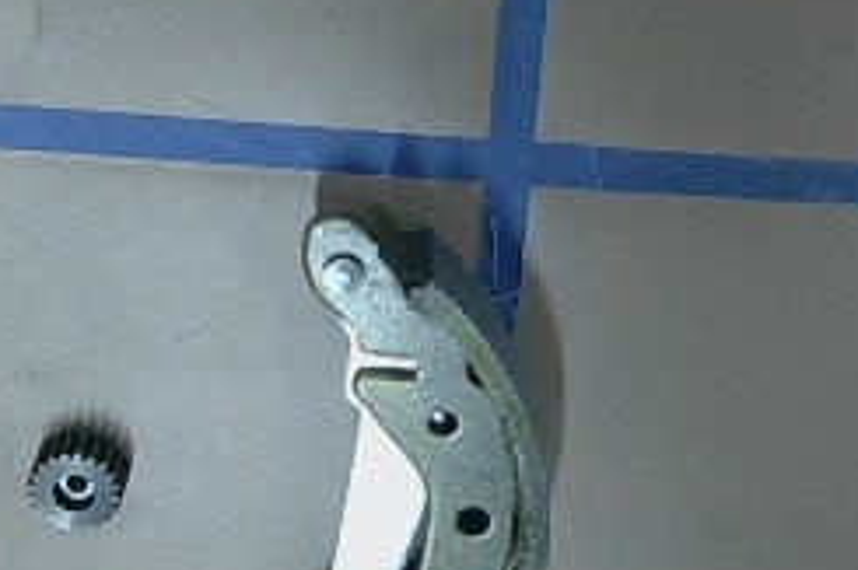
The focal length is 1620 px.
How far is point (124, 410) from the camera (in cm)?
37.2
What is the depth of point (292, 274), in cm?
36.0
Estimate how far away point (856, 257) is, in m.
0.362
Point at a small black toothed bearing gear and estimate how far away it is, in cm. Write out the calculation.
Position in the image: (82, 459)
Endpoints: (78, 424), (78, 526)
Span in pixels = 526 - 424 = 102 px
Actual span ~ 2.3 cm
Depth = focal length * actual span / span in pixels = 1620 * 2.3 / 102 = 36.5 cm
